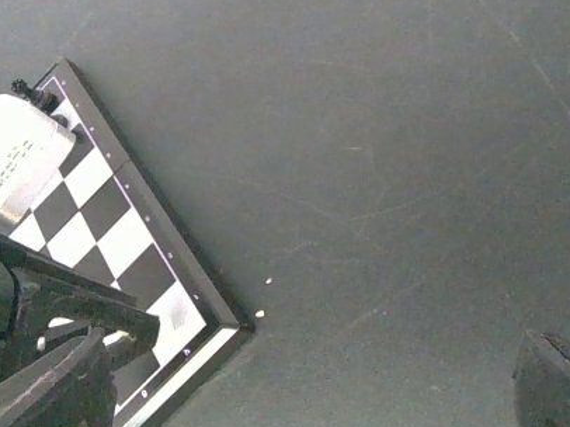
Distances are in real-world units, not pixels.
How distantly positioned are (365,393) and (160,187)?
0.597ft

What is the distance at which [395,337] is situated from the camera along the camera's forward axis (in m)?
0.25

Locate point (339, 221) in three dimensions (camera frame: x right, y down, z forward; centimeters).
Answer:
(2.8, 0.4, 28.6)

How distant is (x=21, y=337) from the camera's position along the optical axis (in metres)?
0.21

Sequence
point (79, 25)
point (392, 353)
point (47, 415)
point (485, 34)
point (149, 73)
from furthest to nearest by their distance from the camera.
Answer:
point (79, 25) > point (149, 73) > point (485, 34) > point (392, 353) > point (47, 415)

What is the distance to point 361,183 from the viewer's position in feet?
0.94

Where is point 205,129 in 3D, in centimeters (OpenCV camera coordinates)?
(-5.1, -5.4, 35.1)

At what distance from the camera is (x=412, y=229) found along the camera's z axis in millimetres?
266

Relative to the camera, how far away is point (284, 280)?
290 mm

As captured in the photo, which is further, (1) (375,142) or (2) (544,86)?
(1) (375,142)

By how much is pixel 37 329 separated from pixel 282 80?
0.650 feet

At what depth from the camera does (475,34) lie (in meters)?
0.28

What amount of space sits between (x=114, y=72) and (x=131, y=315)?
23.1 centimetres

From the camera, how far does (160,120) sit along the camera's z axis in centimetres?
37.3

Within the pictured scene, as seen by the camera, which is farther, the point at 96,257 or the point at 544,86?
the point at 96,257

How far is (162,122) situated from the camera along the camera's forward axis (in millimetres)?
372

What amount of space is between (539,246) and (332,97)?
140 mm

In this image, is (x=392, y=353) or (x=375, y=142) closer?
(x=392, y=353)

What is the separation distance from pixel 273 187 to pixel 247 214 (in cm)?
2.1

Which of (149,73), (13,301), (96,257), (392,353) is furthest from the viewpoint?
(149,73)

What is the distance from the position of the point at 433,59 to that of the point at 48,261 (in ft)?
0.72

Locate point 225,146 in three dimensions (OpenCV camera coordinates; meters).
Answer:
(-0.037, -0.041, 0.339)

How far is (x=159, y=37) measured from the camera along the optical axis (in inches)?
15.95
